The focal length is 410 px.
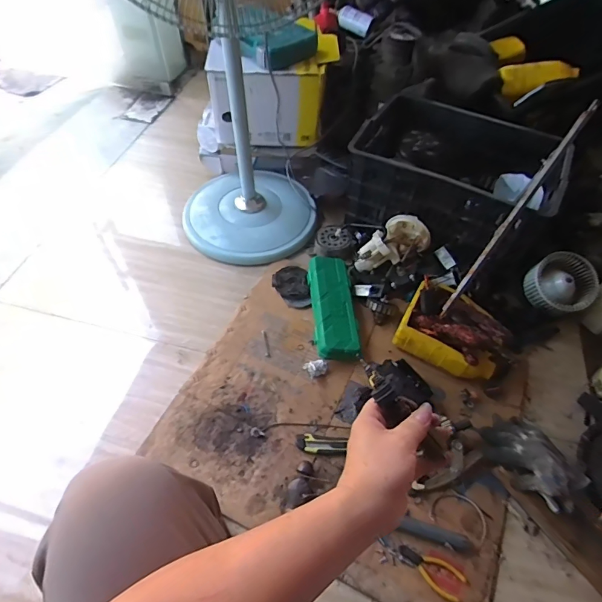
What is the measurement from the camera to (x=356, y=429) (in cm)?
38.5

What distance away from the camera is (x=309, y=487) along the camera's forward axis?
2.466 ft

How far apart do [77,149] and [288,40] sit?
0.89 m

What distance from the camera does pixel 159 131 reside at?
155.6 centimetres

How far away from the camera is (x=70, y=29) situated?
200.5 centimetres

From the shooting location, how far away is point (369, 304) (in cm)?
102.7

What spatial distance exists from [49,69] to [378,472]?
2.52m

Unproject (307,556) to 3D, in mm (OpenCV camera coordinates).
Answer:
(5, 192, 310)

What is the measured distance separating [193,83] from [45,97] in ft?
2.71

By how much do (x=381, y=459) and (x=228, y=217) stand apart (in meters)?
1.00

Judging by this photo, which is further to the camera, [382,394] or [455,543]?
[455,543]

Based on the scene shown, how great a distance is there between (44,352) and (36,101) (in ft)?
5.44

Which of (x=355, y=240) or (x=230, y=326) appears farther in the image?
(x=355, y=240)

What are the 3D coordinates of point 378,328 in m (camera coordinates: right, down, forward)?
(0.191, 0.068, 1.015)

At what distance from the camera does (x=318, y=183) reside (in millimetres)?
1262

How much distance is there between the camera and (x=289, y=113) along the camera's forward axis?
47.54 inches

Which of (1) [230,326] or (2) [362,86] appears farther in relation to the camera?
(2) [362,86]

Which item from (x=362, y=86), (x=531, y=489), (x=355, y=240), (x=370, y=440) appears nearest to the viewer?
(x=370, y=440)

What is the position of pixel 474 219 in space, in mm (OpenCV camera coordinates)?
(418, -196, 987)

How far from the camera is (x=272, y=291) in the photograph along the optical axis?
1079mm

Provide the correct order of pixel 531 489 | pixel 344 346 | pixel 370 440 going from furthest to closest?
pixel 344 346 > pixel 531 489 > pixel 370 440

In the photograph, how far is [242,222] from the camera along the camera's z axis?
1215 mm

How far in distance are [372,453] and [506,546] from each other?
58.5 cm
